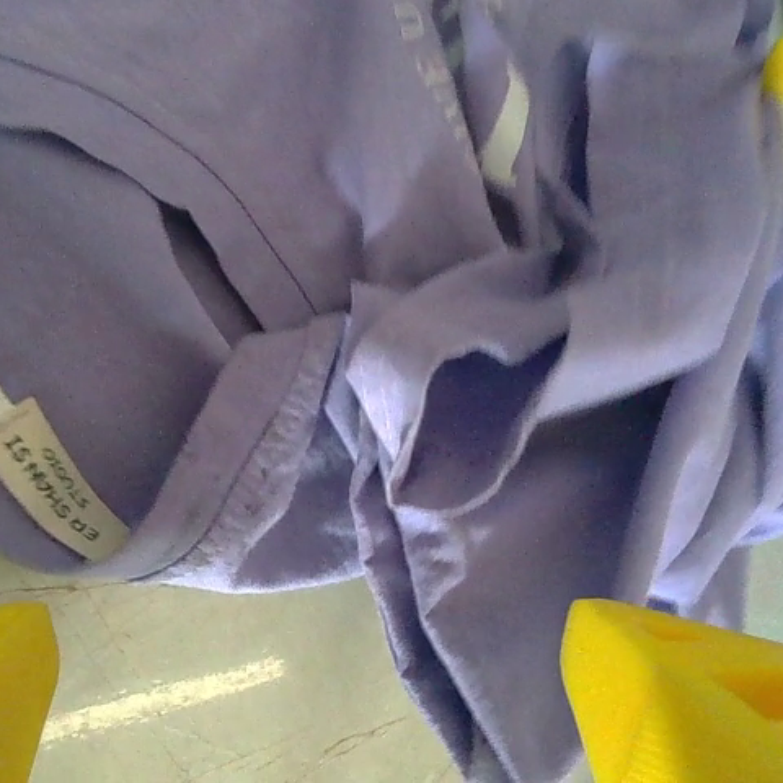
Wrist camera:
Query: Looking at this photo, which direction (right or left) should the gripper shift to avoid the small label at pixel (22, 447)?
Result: right
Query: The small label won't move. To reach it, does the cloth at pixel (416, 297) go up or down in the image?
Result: down
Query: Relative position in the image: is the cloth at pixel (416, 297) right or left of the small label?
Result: right
